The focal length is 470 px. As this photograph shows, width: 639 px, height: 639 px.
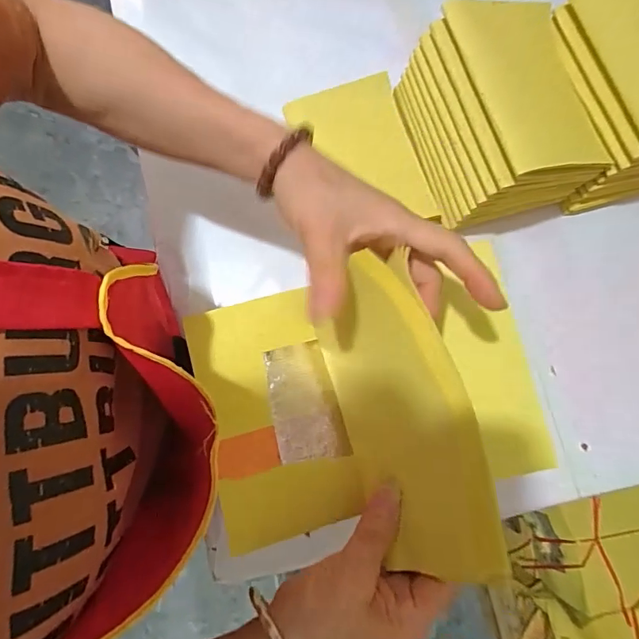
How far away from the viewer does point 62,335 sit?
18.6 centimetres

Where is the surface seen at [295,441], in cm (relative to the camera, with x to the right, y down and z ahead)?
(-1.7, 8.2, 32.5)

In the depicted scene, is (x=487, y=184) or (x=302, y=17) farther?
(x=302, y=17)

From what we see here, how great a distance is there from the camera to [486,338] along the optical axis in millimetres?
334

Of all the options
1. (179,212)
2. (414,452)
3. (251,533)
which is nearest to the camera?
(414,452)

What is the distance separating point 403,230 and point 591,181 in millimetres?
272

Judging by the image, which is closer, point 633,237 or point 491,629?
point 633,237

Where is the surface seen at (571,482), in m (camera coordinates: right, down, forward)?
(0.221, 0.142, 0.443)

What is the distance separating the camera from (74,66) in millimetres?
263

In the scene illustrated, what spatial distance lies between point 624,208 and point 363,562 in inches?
16.53

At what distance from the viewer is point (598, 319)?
466 millimetres

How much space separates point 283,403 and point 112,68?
238 millimetres

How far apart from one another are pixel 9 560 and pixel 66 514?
0.02 metres

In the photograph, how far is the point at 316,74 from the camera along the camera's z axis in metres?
0.54

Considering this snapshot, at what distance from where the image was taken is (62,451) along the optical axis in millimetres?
178

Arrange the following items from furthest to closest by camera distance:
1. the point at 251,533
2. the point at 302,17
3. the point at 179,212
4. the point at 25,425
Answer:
the point at 302,17
the point at 179,212
the point at 251,533
the point at 25,425

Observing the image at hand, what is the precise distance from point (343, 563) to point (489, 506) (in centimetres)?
10.1

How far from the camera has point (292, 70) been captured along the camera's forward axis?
0.54 metres

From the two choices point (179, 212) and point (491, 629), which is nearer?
point (179, 212)

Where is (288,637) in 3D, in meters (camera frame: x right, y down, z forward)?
(-0.018, 0.168, 0.263)

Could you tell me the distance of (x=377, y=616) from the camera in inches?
10.23

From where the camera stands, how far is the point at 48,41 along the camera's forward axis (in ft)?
0.84
